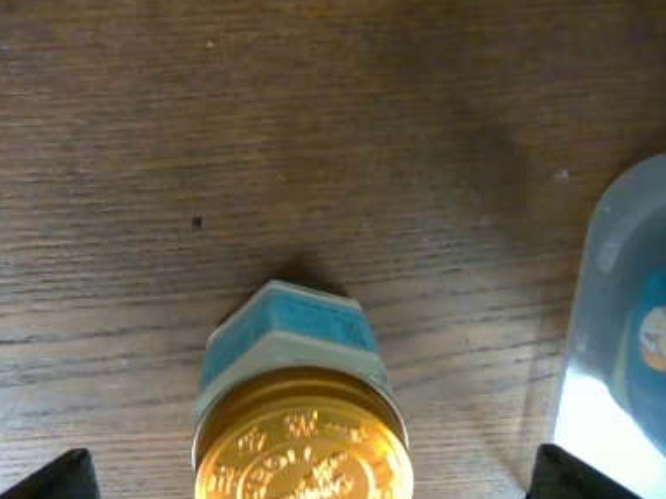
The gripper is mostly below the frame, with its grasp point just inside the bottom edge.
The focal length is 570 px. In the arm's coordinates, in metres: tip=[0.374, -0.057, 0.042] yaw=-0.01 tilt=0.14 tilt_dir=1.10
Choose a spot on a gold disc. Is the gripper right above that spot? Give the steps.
Gold disc: pixel (304, 473)
Spot straight below the gripper: (312, 471)
Offset right in the picture: about -0.002 m
Offset up in the picture: about -0.001 m
Picture right, in the arm's axes = (cos(yaw), sin(yaw)) = (cos(-0.01), sin(-0.01)) = (1.000, -0.010)
Picture up, in the arm's axes = (-sin(yaw), cos(yaw)) = (0.010, 1.000)
Move = offset right * picture right + offset up * picture up = -0.002 * (1.000, -0.010) + (-0.001) * (0.010, 1.000) = (-0.002, -0.001) m
New position = tip + move = (0.374, -0.057) + (-0.002, -0.001) = (0.372, -0.058) m
Distance to move = sqrt((-0.002)^2 + (-0.001)^2) = 0.002 m
Lined up (within 0.02 m)? 0.002 < 0.02, so yes
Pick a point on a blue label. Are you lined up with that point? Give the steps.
Blue label: pixel (288, 311)
Spot straight below the gripper: (312, 471)
Offset right in the picture: about -0.004 m
Offset up in the picture: about 0.016 m
Picture right, in the arm's axes = (cos(yaw), sin(yaw)) = (cos(-0.01), sin(-0.01)) = (1.000, -0.010)
Picture up, in the arm's axes = (-sin(yaw), cos(yaw)) = (0.010, 1.000)
Move = offset right * picture right + offset up * picture up = -0.004 * (1.000, -0.010) + 0.016 * (0.010, 1.000) = (-0.004, 0.016) m
New position = tip + move = (0.374, -0.057) + (-0.004, 0.016) = (0.370, -0.041) m
Distance to move = sqrt((-0.004)^2 + 0.016^2) = 0.016 m
Lined up (within 0.02 m)? 0.016 < 0.02, so yes
